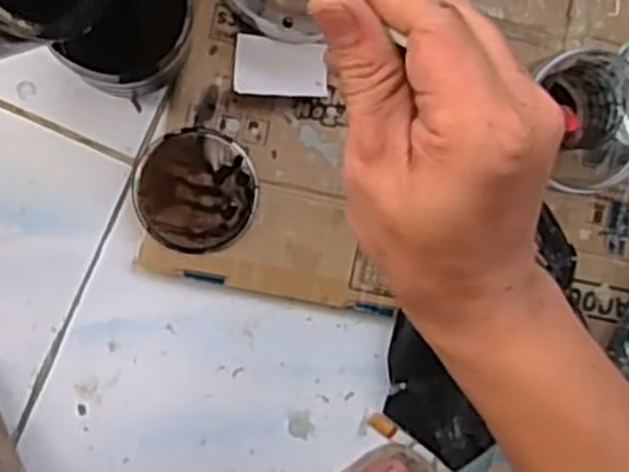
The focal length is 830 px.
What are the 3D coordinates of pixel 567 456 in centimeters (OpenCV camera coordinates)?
(8.6, 7.5, 28.1)

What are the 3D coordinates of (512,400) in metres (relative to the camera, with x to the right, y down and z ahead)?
(0.067, 0.056, 0.282)

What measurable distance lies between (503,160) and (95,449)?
1.507 ft

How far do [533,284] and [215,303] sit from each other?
35.7 cm

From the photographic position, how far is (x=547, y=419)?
28.0 cm

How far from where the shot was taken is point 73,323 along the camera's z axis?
597 millimetres

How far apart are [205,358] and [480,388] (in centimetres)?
35.8

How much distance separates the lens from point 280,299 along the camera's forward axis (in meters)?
0.61

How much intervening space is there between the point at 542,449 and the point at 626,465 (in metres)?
0.03

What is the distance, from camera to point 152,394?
0.61 metres

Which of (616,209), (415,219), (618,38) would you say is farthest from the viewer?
(616,209)

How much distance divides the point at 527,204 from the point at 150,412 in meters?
0.42

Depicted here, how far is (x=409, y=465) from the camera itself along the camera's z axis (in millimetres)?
629

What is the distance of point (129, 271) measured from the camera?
23.47 inches

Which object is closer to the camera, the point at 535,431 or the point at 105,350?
the point at 535,431

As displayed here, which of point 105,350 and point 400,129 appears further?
point 105,350

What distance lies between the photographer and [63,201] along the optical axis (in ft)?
1.93

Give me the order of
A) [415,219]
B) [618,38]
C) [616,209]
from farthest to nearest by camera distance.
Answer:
[616,209] > [618,38] > [415,219]

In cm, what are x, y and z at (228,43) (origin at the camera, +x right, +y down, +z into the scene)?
(-6.0, -13.6, 58.6)

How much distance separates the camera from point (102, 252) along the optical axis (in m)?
0.60

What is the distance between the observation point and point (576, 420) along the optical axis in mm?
280

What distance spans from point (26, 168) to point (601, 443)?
44.1cm

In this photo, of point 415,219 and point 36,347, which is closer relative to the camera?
point 415,219
